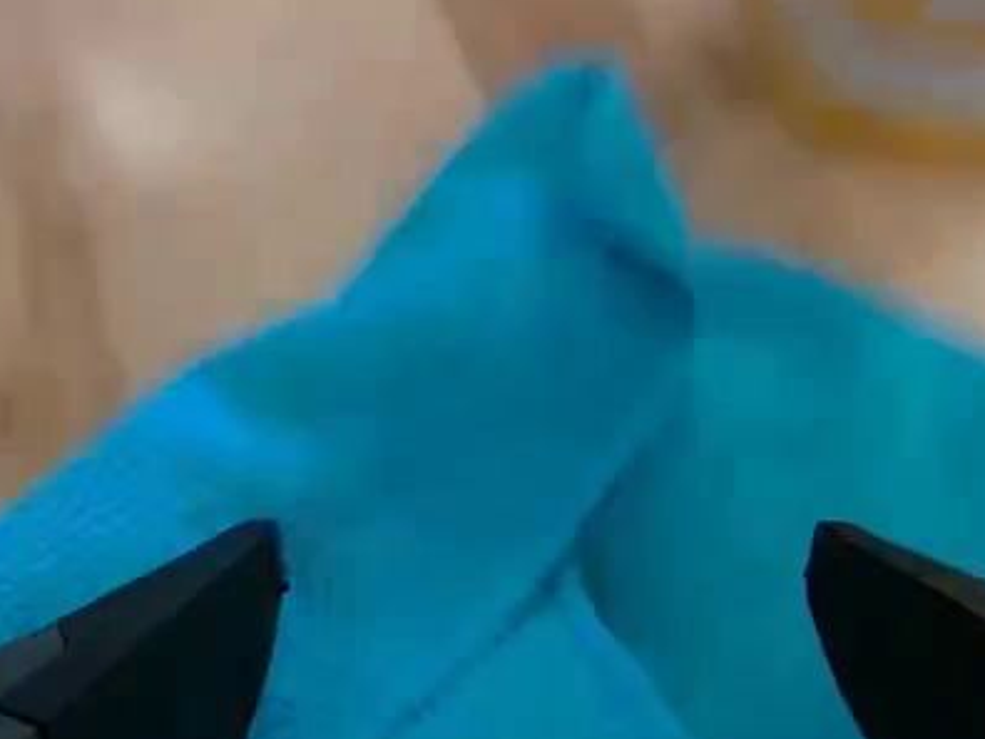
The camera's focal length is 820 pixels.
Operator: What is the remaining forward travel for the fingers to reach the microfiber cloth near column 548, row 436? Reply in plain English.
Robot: 3.5 cm along the approach axis.
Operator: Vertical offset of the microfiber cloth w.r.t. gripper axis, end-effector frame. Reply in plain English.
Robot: Estimate: 0.5 cm up.
